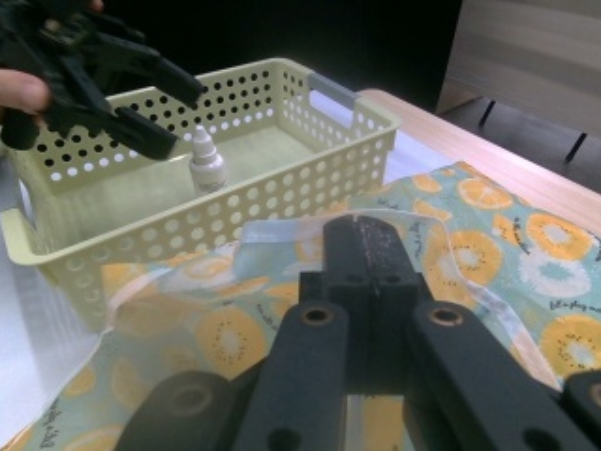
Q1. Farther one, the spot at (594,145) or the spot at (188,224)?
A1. spot at (594,145)

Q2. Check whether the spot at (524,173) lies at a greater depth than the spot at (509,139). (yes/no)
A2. no

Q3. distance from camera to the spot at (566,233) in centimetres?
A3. 30.6

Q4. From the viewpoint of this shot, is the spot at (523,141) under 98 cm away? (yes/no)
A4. no

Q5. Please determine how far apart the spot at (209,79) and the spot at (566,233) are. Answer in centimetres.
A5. 36.7

